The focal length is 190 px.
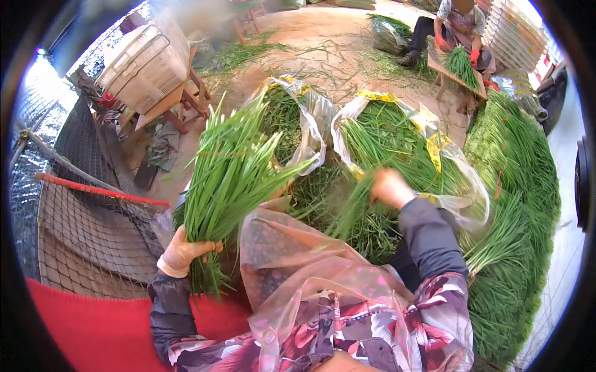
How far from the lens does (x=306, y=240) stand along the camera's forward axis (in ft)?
1.739

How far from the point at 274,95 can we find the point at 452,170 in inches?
33.91

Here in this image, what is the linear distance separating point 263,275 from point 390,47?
1.786 metres

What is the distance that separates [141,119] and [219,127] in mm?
1057

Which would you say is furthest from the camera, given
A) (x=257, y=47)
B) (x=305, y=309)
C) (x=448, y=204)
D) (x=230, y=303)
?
(x=257, y=47)

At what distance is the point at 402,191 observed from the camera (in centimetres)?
36.5

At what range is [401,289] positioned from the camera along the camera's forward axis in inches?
11.91

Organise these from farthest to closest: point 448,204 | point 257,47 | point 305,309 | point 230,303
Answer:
point 257,47, point 230,303, point 448,204, point 305,309

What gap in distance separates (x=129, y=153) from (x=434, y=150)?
198.5 cm

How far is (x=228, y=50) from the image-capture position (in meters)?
1.498

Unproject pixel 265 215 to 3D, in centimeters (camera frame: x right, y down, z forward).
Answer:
(-10.1, 8.7, 54.4)

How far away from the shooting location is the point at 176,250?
0.809 ft

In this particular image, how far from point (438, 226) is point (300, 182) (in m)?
0.677

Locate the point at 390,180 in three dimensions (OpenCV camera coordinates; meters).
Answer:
(0.199, -0.011, 0.387)

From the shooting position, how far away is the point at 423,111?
58.0cm

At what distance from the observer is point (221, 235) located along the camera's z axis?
0.301 meters

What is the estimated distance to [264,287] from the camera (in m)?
0.452

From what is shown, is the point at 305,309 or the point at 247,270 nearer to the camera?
the point at 305,309

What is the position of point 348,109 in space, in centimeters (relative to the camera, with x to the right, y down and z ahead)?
(18.4, -28.5, 66.6)

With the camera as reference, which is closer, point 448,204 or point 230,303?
point 448,204

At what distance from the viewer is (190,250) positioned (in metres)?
0.255

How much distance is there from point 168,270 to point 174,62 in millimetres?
969
